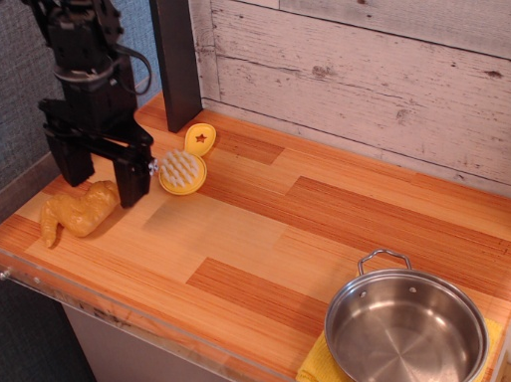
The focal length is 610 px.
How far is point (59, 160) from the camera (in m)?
0.48
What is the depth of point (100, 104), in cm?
42.6
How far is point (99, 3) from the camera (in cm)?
37.6
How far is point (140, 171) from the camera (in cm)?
45.6
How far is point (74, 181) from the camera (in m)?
0.49
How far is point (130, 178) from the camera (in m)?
0.45
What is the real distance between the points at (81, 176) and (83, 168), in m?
0.007
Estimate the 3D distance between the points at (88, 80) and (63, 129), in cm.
7.6
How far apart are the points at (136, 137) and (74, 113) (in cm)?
4.9
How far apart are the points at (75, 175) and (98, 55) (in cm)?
12.1
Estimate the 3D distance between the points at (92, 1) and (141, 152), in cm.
10.7
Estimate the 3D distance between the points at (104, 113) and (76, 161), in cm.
7.1
